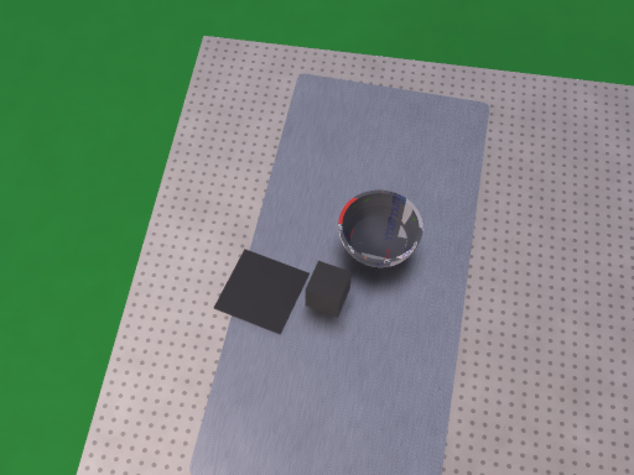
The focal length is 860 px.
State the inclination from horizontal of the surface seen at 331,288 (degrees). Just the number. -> 0
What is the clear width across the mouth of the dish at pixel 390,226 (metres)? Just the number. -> 0.088
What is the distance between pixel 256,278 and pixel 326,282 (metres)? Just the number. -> 0.090
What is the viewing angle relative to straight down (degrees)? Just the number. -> 30
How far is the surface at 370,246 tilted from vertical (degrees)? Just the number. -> 90
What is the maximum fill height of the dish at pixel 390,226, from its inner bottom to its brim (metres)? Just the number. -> 0.032
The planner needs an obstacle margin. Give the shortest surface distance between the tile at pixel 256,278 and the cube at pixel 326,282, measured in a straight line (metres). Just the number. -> 0.010
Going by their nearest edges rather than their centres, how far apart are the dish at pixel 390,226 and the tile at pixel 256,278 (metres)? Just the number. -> 0.050
